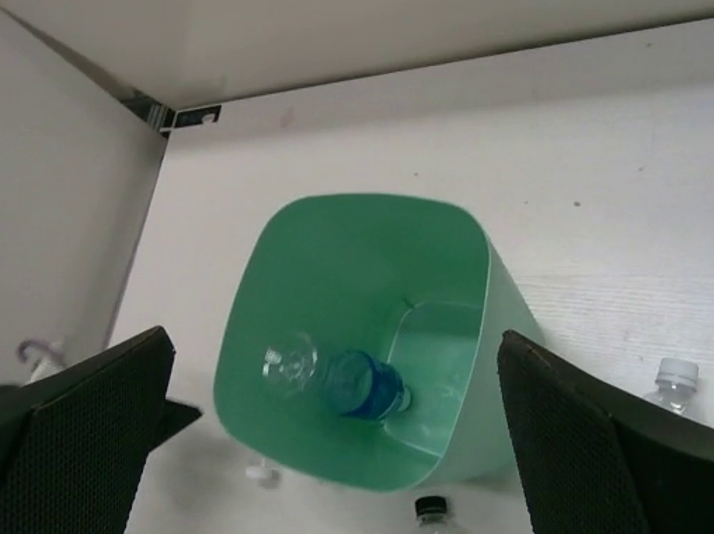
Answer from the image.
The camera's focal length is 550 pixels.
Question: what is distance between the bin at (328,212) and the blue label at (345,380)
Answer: Approx. 16 centimetres.

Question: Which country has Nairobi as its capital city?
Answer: Kenya

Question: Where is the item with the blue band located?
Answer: Inside the green bin

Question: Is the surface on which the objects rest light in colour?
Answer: Yes, the surface is light in colour.

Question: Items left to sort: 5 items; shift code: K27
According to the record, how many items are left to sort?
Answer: 5 items

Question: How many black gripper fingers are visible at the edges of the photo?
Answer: There are two black gripper fingers visible.

